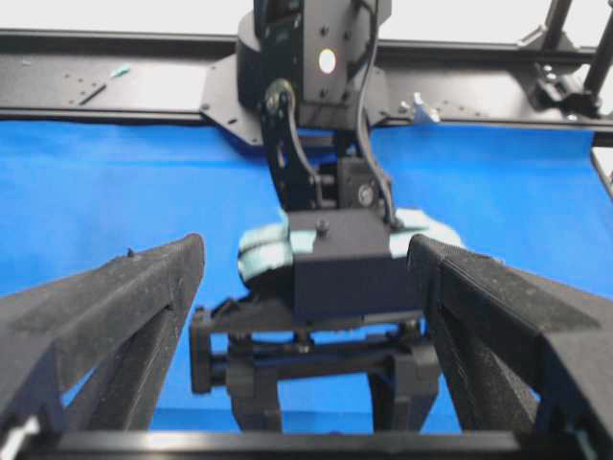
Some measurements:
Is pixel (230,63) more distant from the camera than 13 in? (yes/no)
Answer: yes
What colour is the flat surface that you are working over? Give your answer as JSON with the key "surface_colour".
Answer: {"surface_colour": "blue"}
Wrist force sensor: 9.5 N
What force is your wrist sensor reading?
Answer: My wrist force sensor is reading 9.5 N.
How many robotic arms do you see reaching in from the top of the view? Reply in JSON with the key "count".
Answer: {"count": 1}
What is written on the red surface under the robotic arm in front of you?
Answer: The surface under the arm is blue, not red, and no writing can be seen on it.
